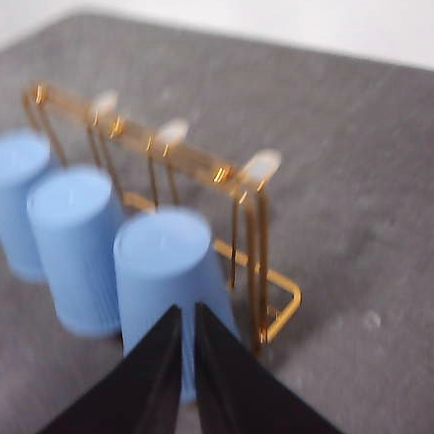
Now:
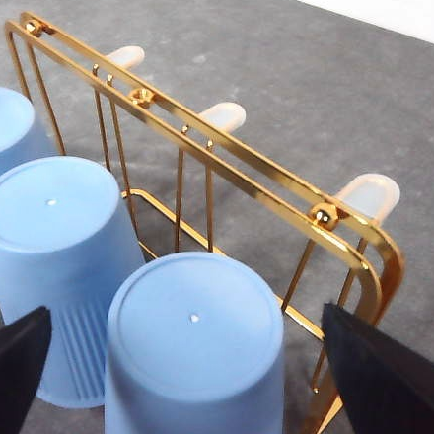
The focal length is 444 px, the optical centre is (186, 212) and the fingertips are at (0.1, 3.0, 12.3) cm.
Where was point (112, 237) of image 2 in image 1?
[111, 215]
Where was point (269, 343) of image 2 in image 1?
[202, 245]
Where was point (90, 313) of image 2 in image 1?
[103, 258]
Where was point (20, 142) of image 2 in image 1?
[45, 168]
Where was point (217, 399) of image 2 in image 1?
[174, 275]
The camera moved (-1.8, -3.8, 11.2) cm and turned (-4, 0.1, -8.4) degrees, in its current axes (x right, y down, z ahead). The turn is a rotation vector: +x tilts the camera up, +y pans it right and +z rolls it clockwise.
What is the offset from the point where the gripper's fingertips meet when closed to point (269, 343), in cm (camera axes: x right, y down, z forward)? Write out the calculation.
In image 1: (202, 245)
Lens distortion: small
Corrected for the turn = (202, 245) rotated by (4, -0.1, 8.4) degrees = (198, 216)
Parallax in y = 216 - 343 = -127 px
Pixels from centre = 216 - 212 = 4 px
Depth = (focal length * move down - pixels from centre * move ahead) / parallax = (444 * (-3.8) - 4 * 11.2) / (-127) = (-1687.2 - 44.8) / (-127) = -1732 / (-127) = 13.6 cm
Right of the camera = (x - centre x) * depth / focal length = (269 - 186) * 13.6 / 444 = 2.5 cm
Down from the camera = (y - centre y) * depth / focal length = (343 - 212) * 13.6 / 444 = 4.0 cm
Offset = (right, down, depth) - fingertips = (2.5, 4.0, 13.6) - (0.1, 3.0, 12.3) = (2.4, 1.0, 1.3) cm
Between the fingers? maybe
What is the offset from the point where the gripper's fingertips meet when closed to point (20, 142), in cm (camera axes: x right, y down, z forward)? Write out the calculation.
In image 1: (45, 168)
Lens distortion: small
Corrected for the turn = (45, 168) rotated by (4, -0.1, 8.4) degrees = (53, 116)
Parallax in x = 53 - 20 = 33 px
Pixels from centre = 53 - 186 = -133 px
Depth = (focal length * move right - pixels from centre * move ahead) / parallax = (444 * (-1.8) - (-133) * 11.2) / 33 = (-799.2 - (-1489.6)) / 33 = 690.4 / 33 = 20.9 cm
Right of the camera = (x - centre x) * depth / focal length = (20 - 186) * 20.9 / 444 = -7.8 cm
Down from the camera = (y - centre y) * depth / focal length = (142 - 212) * 20.9 / 444 = -3.3 cm
Offset = (right, down, depth) - fingertips = (-7.8, -3.3, 20.9) - (0.1, 3.0, 12.3) = (-7.9, -6.3, 8.6) cm
Between the fingers? no
